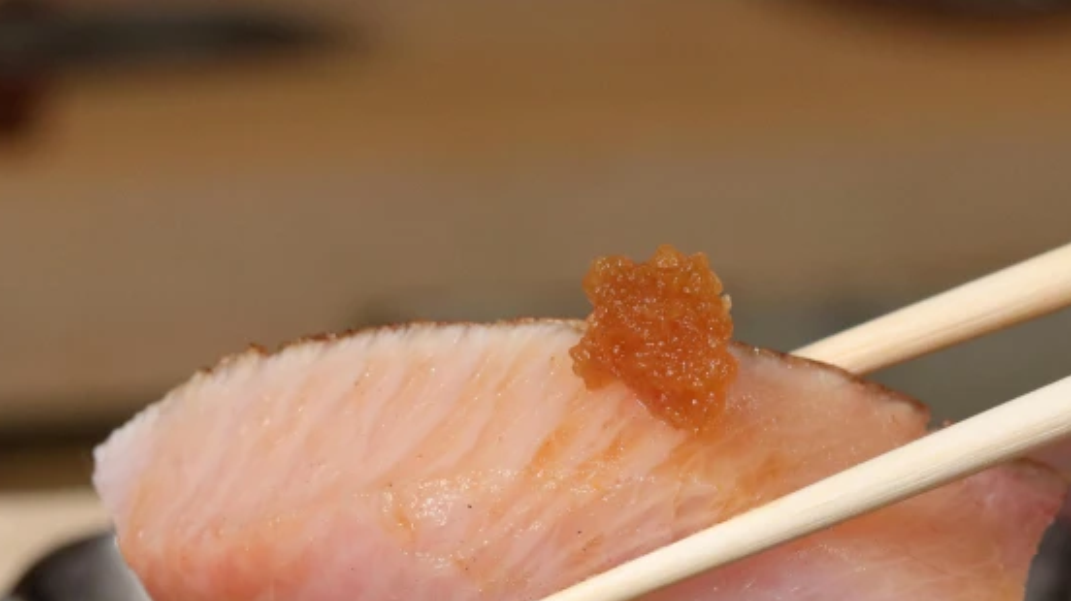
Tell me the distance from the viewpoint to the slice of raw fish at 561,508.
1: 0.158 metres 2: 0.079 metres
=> 1
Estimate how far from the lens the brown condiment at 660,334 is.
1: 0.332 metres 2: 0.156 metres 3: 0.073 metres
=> 2
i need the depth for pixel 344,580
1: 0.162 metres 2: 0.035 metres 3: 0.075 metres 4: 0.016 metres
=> 1
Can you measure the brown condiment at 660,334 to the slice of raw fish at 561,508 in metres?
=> 0.015 metres
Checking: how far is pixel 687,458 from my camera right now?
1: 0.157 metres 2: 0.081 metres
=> 1
